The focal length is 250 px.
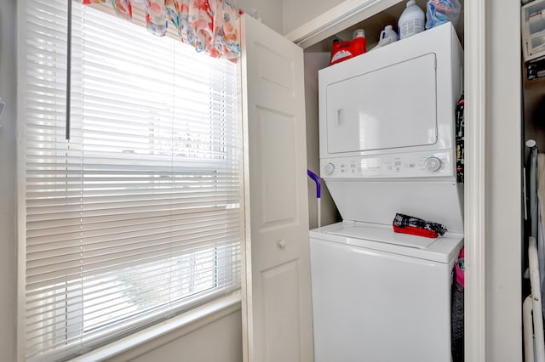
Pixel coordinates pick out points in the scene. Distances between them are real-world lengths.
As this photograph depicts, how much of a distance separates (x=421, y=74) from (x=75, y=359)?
2108mm

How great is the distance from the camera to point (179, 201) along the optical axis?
4.41ft

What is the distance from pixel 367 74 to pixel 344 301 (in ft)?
4.60

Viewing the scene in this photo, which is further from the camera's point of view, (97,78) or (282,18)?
(282,18)

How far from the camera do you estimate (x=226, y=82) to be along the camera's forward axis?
1576 millimetres

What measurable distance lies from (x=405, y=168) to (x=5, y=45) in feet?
5.93

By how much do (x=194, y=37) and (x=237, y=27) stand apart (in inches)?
11.5

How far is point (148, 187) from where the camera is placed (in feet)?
4.04

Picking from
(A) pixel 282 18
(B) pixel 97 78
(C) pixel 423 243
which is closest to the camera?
(B) pixel 97 78

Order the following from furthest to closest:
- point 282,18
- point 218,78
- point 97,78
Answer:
point 282,18 > point 218,78 > point 97,78

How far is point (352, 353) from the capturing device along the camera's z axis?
1.48 m

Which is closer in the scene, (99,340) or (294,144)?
(99,340)

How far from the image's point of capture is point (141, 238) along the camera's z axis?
1.21 metres

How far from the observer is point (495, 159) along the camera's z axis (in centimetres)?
99

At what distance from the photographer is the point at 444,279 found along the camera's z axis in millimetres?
1144

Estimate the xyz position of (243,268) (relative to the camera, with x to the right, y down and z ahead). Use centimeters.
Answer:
(-17, 51, 144)

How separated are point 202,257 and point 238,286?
0.36m

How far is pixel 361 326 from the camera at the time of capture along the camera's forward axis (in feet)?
4.70

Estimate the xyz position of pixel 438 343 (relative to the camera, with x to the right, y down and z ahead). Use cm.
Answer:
(77, 76, 115)

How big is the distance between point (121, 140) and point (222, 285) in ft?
3.33

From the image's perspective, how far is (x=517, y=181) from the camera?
0.94m

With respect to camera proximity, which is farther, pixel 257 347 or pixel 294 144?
pixel 294 144

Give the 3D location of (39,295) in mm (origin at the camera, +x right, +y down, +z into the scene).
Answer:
(-899, 442, 954)
